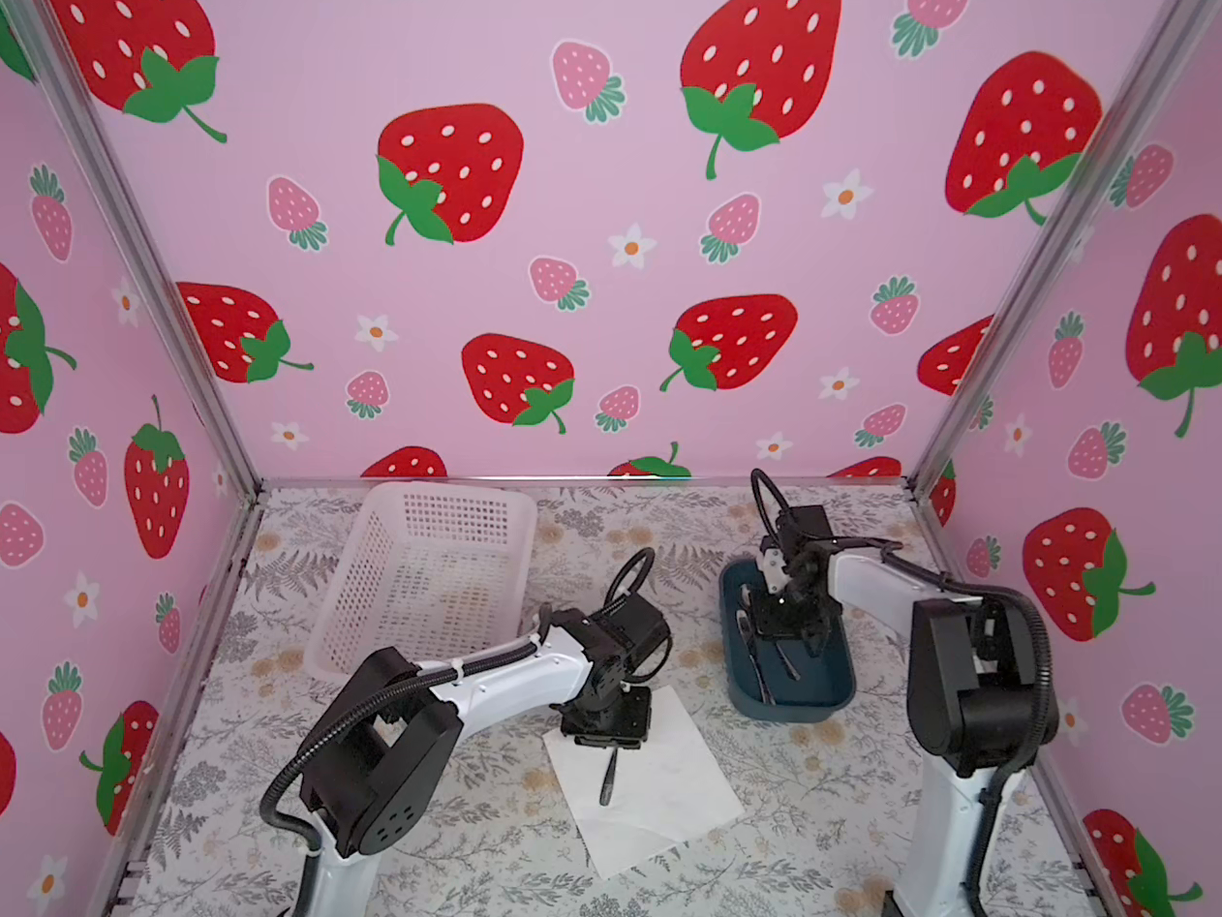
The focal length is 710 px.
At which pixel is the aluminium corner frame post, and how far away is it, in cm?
(184, 300), 100.8 cm
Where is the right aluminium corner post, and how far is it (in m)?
(1019, 346), 1.039 m
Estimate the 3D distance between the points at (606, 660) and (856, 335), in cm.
71.5
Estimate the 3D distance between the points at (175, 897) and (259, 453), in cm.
70.6
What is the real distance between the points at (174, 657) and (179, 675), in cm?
2.7
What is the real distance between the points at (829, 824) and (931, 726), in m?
0.350
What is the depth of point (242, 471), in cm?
123.4
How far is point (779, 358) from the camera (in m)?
1.099
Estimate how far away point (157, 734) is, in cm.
99.5
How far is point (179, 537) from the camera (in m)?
1.057
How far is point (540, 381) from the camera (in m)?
1.133
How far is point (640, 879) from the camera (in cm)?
82.8
